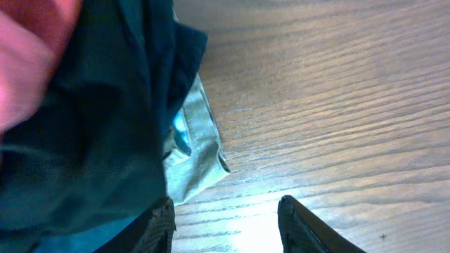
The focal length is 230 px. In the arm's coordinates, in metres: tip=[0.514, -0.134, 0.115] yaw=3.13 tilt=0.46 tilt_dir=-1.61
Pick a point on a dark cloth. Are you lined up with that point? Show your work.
Dark cloth: pixel (81, 176)
Where the gripper would land: (223, 171)
Offset right in the picture ≈ -0.074 m
Offset up in the picture ≈ 0.007 m, after correcting for the viewing angle (in raw pixels, the point is below the landing spot)
Picture right, in the arm's axes = (cos(yaw), sin(yaw)) = (cos(3.13), sin(3.13)) = (-1.000, 0.012)
Picture up, in the arm's axes = (-sin(yaw), cos(yaw)) = (-0.012, -1.000)
Move = offset right × picture right + offset up × picture up = -0.074 × (-1.000, 0.012) + 0.007 × (-0.012, -1.000) = (0.074, -0.008) m
New position = tip + move = (0.514, -0.134) + (0.074, -0.008) = (0.588, -0.142) m
Length of the move = √(0.074² + (-0.008)²) = 0.074 m
Lined up (within 0.02 m)? 0.074 ≥ 0.02, so no
